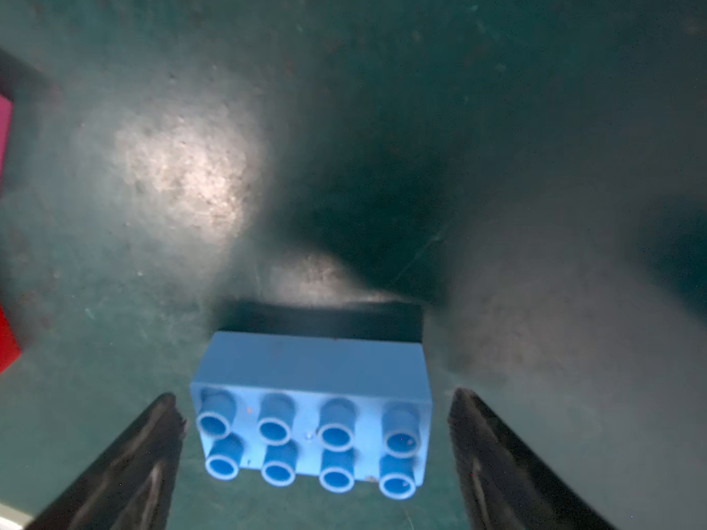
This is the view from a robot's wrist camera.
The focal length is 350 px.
How long is the light blue brick at (314, 411), measured along its longest visible side?
Options: 60 mm | 229 mm | 117 mm | 31 mm
-> 60 mm
Quick one: depth of the light blue brick at (314, 411)?
Options: 37 mm | 87 mm | 57 mm
-> 87 mm
